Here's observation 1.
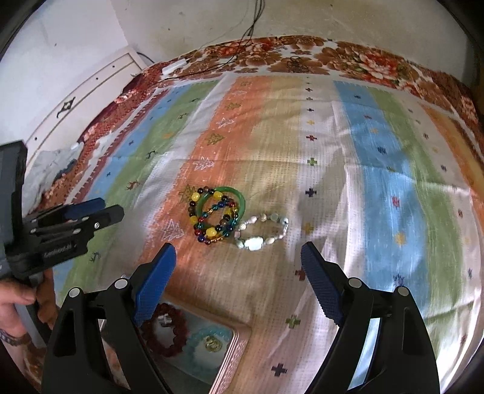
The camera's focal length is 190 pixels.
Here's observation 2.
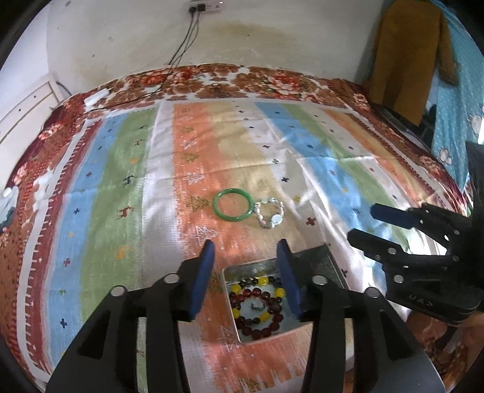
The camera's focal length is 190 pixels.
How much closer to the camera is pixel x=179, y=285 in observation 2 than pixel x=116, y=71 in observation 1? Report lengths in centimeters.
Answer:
67.1
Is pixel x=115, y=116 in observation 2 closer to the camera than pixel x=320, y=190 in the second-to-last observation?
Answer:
no
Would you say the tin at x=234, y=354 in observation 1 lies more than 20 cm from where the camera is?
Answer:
no
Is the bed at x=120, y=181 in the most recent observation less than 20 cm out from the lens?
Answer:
no
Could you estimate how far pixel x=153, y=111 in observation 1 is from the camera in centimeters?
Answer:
53.5
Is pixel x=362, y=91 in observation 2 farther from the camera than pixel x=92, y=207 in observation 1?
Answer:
yes
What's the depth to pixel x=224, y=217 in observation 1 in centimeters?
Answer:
25.0
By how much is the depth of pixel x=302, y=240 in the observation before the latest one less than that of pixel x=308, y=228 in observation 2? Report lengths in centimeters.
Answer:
10.3
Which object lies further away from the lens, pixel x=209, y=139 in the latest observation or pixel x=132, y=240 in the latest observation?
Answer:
pixel x=209, y=139 in the latest observation
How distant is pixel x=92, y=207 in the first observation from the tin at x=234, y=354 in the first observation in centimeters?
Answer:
22.4
